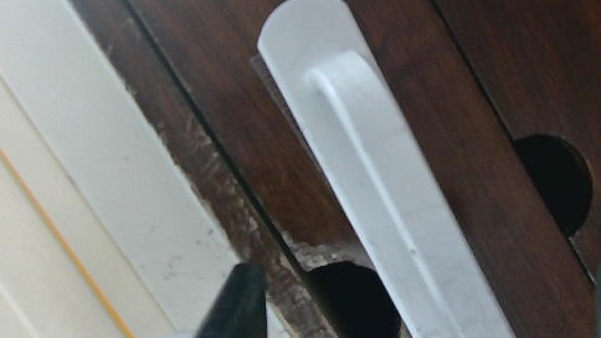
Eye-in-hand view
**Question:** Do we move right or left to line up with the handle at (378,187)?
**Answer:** left

